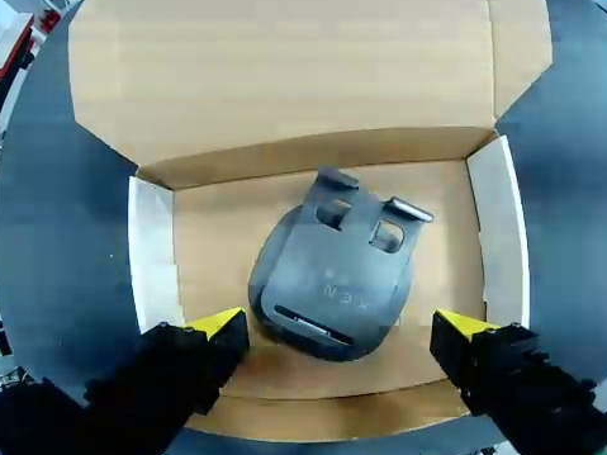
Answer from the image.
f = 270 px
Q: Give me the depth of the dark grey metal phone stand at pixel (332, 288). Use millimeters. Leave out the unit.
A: 121
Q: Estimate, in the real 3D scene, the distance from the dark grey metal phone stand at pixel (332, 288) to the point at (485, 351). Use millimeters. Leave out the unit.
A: 75
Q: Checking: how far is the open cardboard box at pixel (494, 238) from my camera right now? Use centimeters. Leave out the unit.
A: 11.4
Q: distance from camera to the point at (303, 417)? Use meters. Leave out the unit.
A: 0.121
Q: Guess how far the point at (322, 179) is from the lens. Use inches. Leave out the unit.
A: 4.9
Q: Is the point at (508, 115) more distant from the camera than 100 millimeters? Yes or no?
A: yes
